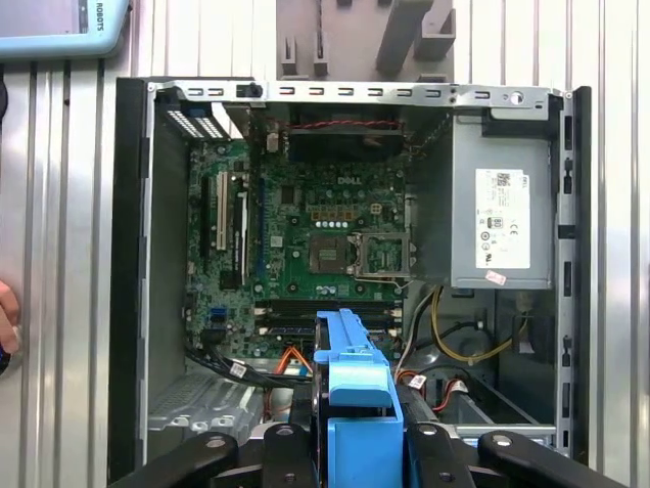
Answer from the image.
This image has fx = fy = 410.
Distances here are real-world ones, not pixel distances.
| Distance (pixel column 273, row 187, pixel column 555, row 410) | 34 centimeters |
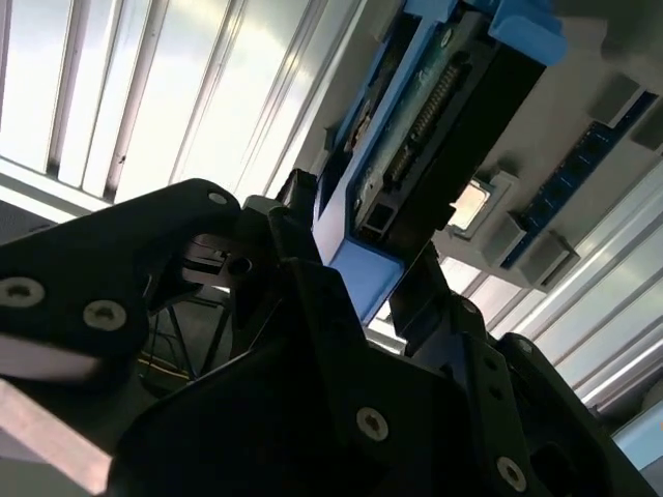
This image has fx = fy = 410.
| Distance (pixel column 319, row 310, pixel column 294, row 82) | 21 centimeters |
